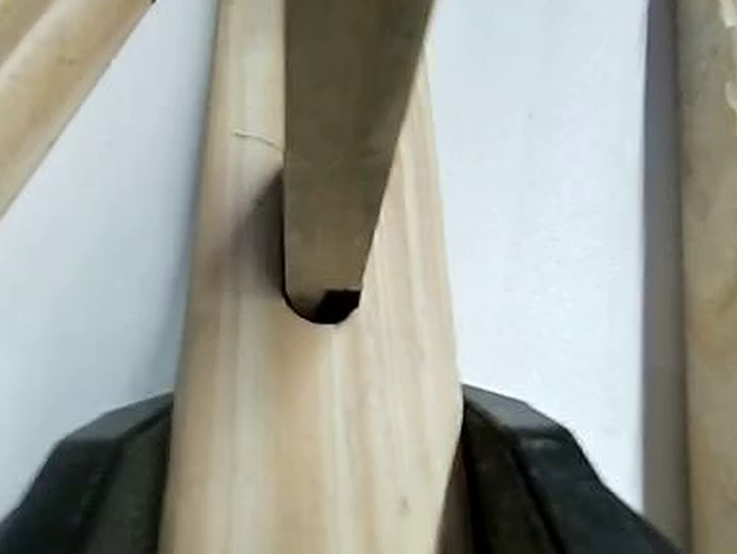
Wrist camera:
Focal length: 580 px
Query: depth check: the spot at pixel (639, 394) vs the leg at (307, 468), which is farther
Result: The spot at pixel (639, 394)
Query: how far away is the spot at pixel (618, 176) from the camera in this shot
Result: Roughly 14.2 cm
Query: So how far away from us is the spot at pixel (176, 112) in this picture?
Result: Roughly 14.2 cm
